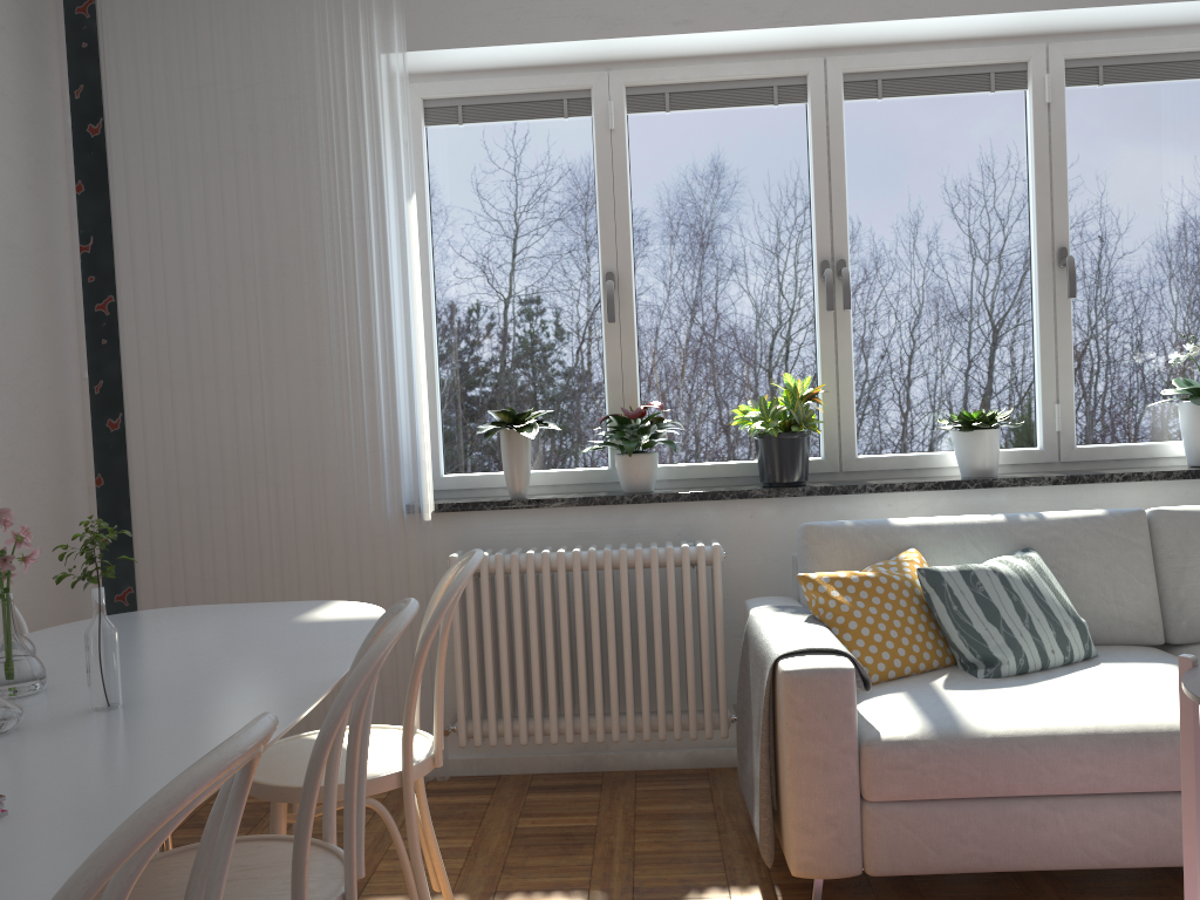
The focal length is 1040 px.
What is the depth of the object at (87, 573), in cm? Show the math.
Opposite edges: (108, 524), (91, 708)
Physical size ≈ 28.4 cm
Size in the image = √((108 − 91)² + (708 − 524)²) = 185 px
Depth = focal length × physical size ÷ size in the image = 1040 × 28.4 ÷ 185 = 159.7 cm
